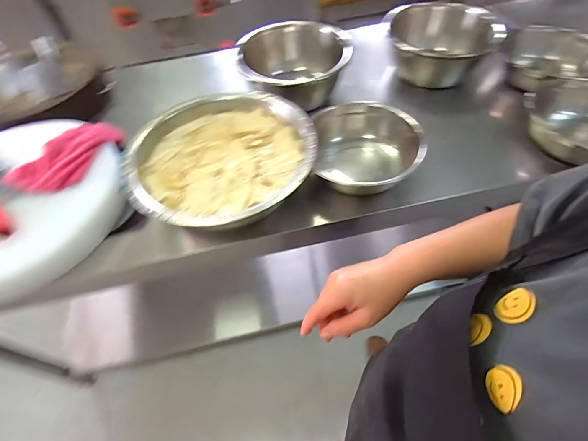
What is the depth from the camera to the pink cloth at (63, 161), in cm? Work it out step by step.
Edge pixels: (22, 191), (111, 125)
True size across the line of sight ≈ 25.5 cm
Size in the image = √((111 − 22)² + (191 − 125)²) = 111 px
Focal length ≈ 320 px
Distance = focal length × true size ÷ size in the image = 320 × 25.5 ÷ 111 = 73.5 cm
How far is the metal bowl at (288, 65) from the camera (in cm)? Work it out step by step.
Edge pixels: (237, 53), (353, 53)
True size across the line of sight ≈ 32.8 cm
Size in the image = 353 − 237 = 116 px
Distance = focal length × true size ÷ size in the image = 320 × 32.8 ÷ 116 = 90.5 cm
